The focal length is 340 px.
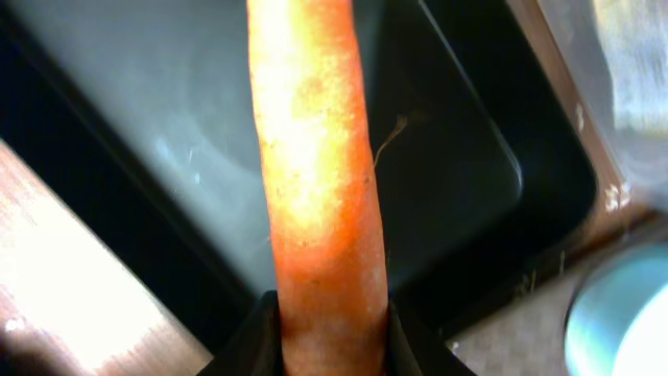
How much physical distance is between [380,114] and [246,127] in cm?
6.7

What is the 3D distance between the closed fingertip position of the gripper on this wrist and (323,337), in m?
0.021

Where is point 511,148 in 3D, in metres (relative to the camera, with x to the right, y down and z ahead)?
(0.094, -0.021, 0.181)

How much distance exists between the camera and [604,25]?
16.3 centimetres

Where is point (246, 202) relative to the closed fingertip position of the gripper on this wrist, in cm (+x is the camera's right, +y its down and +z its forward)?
(-4.5, -2.7, 7.7)

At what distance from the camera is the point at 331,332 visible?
0.074 m

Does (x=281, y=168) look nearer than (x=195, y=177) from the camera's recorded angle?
Yes

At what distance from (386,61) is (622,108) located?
125mm

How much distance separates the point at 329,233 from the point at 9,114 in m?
0.152

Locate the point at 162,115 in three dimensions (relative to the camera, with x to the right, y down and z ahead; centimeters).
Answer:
(-8.3, -3.5, 16.1)

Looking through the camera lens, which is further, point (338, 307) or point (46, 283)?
point (46, 283)

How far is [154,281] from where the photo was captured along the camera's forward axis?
0.481 feet

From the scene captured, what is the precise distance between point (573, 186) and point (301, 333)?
0.148m

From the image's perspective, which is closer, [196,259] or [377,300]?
[377,300]

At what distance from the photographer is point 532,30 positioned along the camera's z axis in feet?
0.569

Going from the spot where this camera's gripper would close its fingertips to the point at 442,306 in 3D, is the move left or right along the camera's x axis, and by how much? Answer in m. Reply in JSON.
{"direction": "right", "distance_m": 0.054}

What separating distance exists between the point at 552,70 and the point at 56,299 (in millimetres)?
286

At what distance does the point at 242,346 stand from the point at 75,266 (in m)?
0.159

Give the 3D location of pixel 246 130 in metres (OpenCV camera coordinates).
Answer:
(-0.044, -0.029, 0.166)

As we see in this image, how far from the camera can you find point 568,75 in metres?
0.180

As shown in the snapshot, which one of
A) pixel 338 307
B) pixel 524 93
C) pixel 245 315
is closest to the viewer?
pixel 338 307

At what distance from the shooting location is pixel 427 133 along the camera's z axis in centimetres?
17.6

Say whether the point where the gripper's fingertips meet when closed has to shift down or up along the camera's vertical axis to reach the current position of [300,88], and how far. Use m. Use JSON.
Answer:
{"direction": "up", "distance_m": 0.055}

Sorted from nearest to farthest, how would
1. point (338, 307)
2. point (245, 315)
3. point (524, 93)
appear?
point (338, 307) < point (524, 93) < point (245, 315)

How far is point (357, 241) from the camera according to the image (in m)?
0.075

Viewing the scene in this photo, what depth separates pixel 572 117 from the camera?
0.602 ft

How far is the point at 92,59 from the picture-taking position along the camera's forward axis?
6.04 inches
